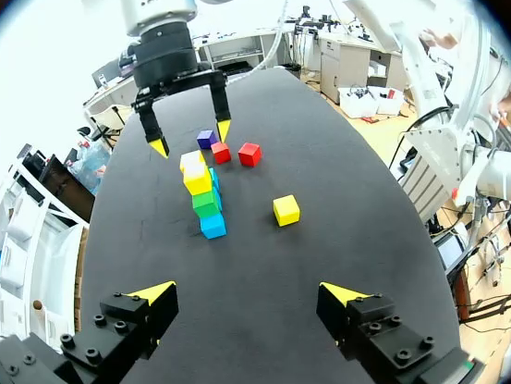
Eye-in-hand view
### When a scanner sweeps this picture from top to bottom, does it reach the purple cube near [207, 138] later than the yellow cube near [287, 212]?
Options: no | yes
no

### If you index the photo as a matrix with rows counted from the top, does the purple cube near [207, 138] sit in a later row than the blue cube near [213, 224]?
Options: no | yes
no

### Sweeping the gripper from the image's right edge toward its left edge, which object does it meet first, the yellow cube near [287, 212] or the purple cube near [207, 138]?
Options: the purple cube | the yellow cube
the yellow cube

